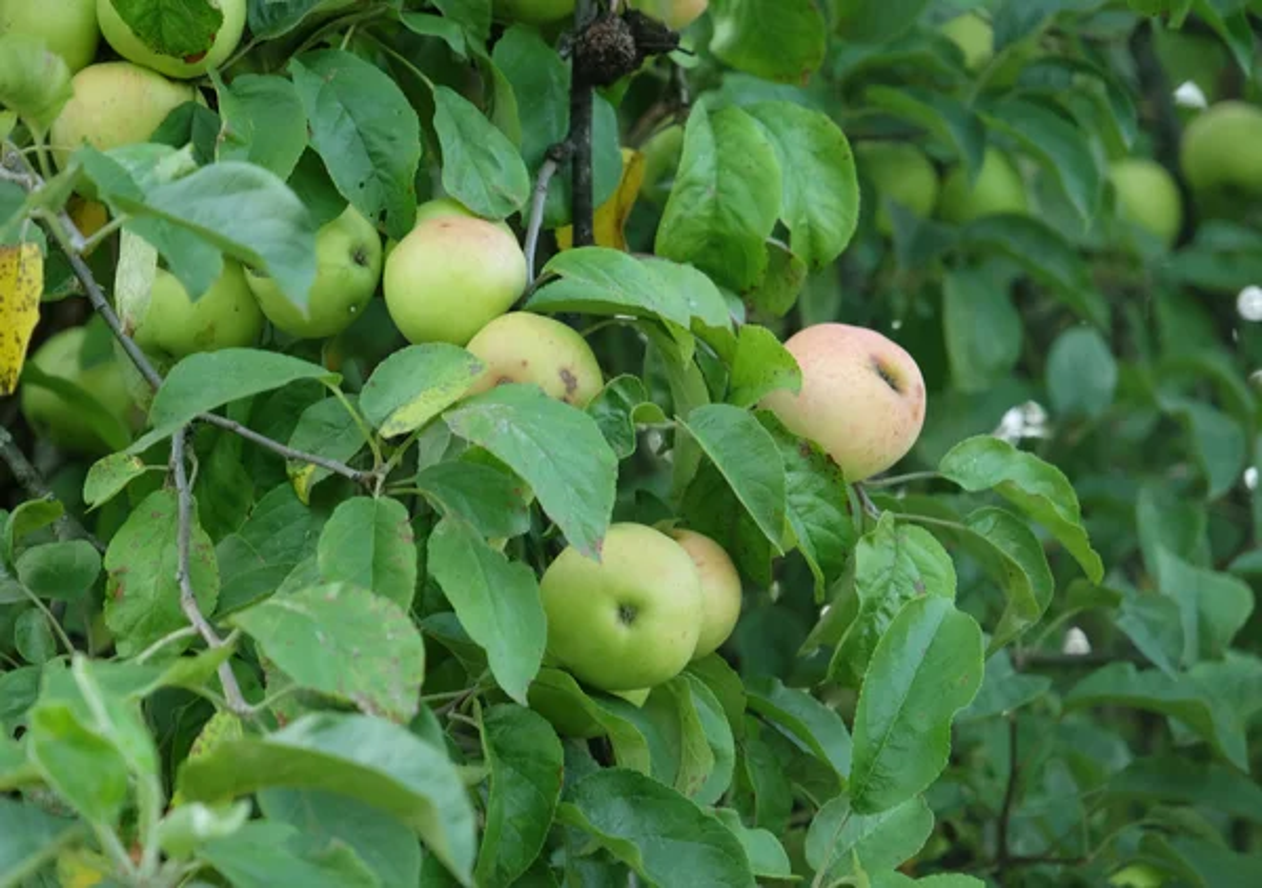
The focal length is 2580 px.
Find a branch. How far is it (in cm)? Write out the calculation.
Position in the image: (186, 575)
Endpoints: (171, 438), (234, 714)
Size in the image = √((234 − 171)² + (714 − 438)²) = 283 px
True size ≈ 10.4 cm
Distance = focal length × true size ÷ size in the image = 2580 × 10.4 ÷ 283 = 94.8 cm
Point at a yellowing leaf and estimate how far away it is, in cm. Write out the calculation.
Position in the image: (613, 207)
Endpoints: (566, 249), (642, 154)
Size in the image = √((642 − 566)² + (249 − 154)²) = 122 px
True size ≈ 6.0 cm
Distance = focal length × true size ÷ size in the image = 2580 × 6.0 ÷ 122 = 126.9 cm
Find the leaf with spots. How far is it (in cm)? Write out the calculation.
Position in the image: (343, 647)
Endpoints: (253, 607), (421, 680)
Size in the image = √((421 − 253)² + (680 − 607)²) = 183 px
True size ≈ 6.3 cm
Distance = focal length × true size ÷ size in the image = 2580 × 6.3 ÷ 183 = 88.8 cm
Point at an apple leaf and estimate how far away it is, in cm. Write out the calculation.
Position in the image: (911, 701)
Endpoints: (871, 813), (949, 598)
Size in the image = √((949 − 871)² + (813 − 598)²) = 229 px
True size ≈ 9.2 cm
Distance = focal length × true size ÷ size in the image = 2580 × 9.2 ÷ 229 = 103.7 cm
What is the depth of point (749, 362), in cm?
110.9
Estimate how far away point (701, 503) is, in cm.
115.1
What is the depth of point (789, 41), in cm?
128.6
